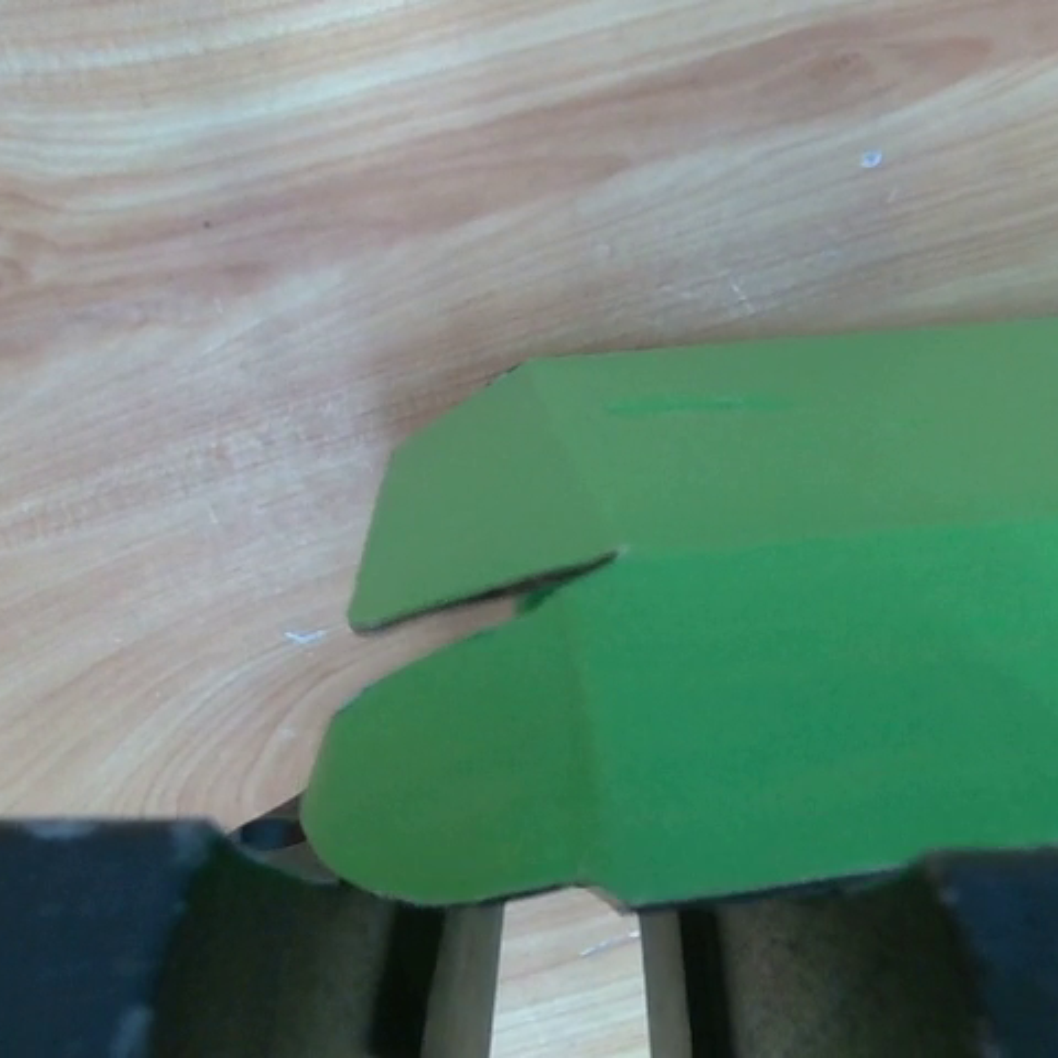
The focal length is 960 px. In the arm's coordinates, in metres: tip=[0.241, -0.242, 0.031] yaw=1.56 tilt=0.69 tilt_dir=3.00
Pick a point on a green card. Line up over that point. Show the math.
Green card: pixel (1008, 585)
Spot straight below the gripper: (558, 608)
Offset right in the picture ≈ 0.022 m
Offset up in the picture ≈ 0.031 m
Picture right, in the arm's axes = (cos(yaw), sin(yaw)) = (cos(1.56), sin(1.56)) = (0.011, 1.000)
Picture up, in the arm's axes = (-sin(yaw), cos(yaw)) = (-1.000, 0.011)
Move = offset right × picture right + offset up × picture up = 0.022 × (0.011, 1.000) + 0.031 × (-1.000, 0.011) = (-0.031, 0.022) m
Goal = tip + move = (0.241, -0.242) + (-0.031, 0.022) = (0.210, -0.220) m
Length of the move = √((-0.031)² + 0.022²) = 0.038 m
Lined up already (within 0.02 m)? 0.038 ≥ 0.02, so no
